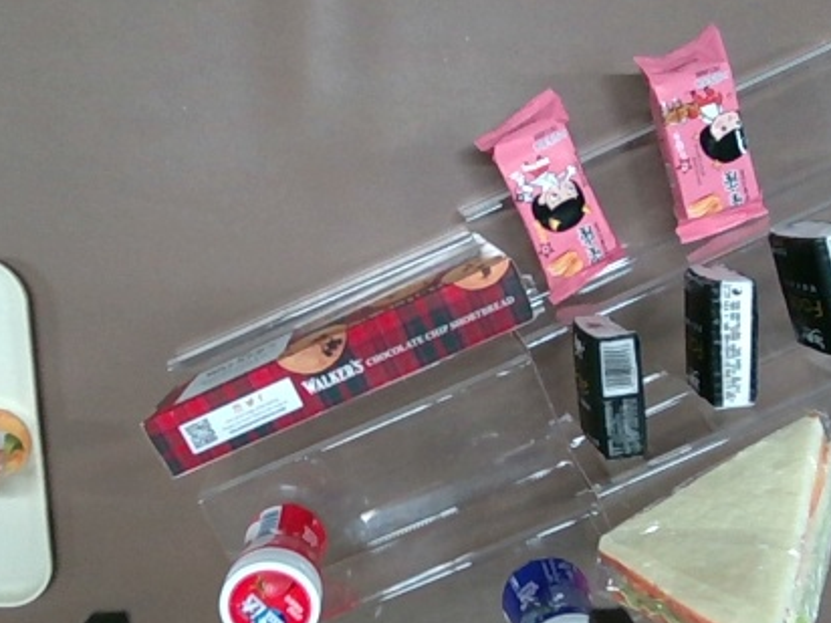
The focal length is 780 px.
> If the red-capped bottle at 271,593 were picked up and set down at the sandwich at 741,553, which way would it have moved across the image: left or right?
right
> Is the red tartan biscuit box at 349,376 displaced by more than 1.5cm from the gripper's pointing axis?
yep
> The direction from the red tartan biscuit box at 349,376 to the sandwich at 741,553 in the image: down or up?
down
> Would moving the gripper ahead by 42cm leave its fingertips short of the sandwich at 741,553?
nope
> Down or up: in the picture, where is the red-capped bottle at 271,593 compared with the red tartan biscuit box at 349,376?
down
